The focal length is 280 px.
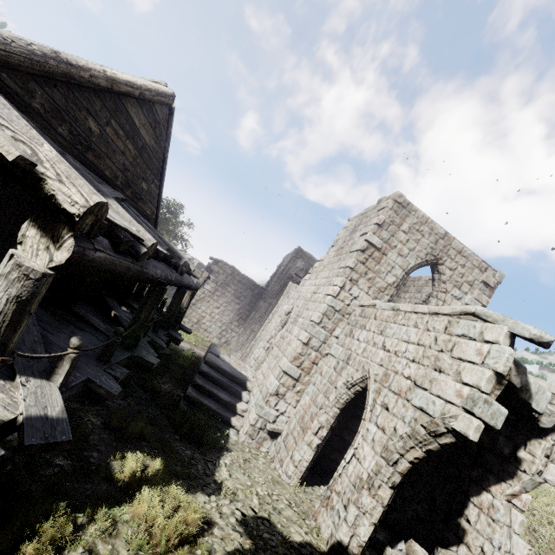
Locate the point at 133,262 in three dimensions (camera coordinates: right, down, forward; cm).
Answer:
(-252, -27, 487)

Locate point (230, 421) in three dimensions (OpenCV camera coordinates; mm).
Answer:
(-1704, 5176, 10008)

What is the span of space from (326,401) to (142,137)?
29.5 feet

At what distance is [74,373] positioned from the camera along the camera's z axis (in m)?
4.78

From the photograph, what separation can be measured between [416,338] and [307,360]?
434 cm

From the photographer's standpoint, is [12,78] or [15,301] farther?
[12,78]

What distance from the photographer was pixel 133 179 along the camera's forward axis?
7.98 metres

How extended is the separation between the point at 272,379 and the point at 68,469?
22.1 feet

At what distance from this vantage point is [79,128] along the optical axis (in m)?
5.45

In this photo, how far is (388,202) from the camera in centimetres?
1109

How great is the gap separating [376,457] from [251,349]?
1186cm

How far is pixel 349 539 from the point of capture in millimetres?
5121

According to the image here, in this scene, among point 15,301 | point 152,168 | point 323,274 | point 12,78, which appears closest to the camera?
point 15,301

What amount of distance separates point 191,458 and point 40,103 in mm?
7534

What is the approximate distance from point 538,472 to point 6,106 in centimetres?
1090

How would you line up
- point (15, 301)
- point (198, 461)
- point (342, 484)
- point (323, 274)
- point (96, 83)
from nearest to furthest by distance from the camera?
point (15, 301) → point (96, 83) → point (342, 484) → point (198, 461) → point (323, 274)

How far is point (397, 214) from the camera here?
11.0m

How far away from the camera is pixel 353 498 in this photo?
18.2 ft

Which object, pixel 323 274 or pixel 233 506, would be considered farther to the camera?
pixel 323 274

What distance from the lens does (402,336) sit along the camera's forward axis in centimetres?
726

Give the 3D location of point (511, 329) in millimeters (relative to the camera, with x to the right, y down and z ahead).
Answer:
(4076, 900, 4840)

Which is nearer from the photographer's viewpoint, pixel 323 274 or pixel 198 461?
pixel 198 461

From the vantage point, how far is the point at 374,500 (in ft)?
17.1
